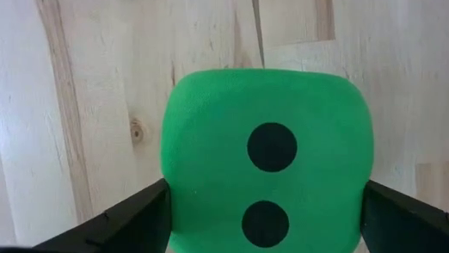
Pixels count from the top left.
Input: How far apart sideways are the gripper tips and the bright green die located at (263, 171), and in what direction in centimeters? Reply in plain English.
Output: 0.2 cm left, more or less.
Input: The bright green die located at (263, 171) — depth in centimeters? Reply in plain English.
Output: 9.5 cm.
